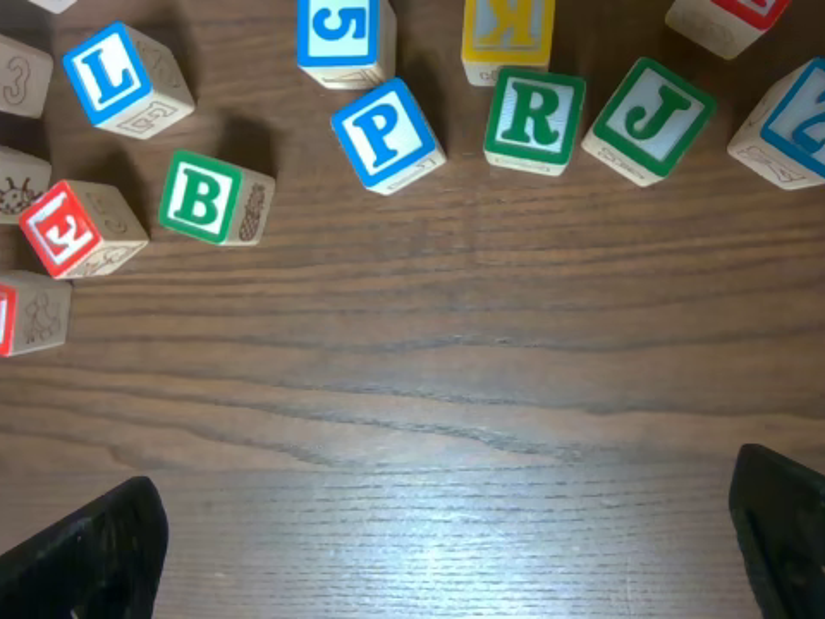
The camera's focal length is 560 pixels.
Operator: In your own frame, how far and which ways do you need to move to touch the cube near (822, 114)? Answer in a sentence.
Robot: In gripper coordinates, the offset from the fingertips to the cube near (822, 114) is 124mm to the right, 54mm up and 114mm forward.
